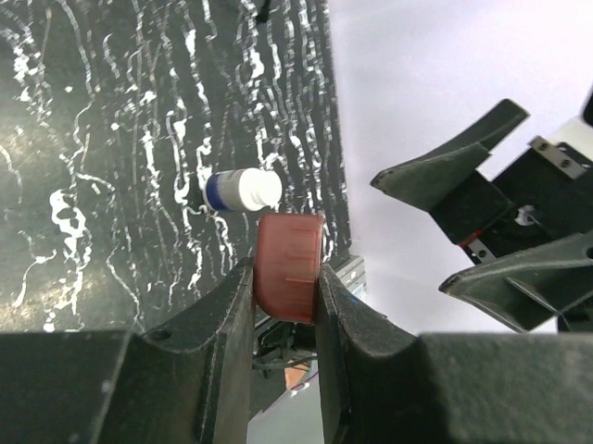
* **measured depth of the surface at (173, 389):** 0.049m.
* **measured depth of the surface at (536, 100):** 0.601m.
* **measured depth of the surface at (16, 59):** 0.284m.
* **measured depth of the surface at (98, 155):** 0.339m.
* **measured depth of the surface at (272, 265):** 0.125m.
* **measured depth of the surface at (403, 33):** 0.684m.
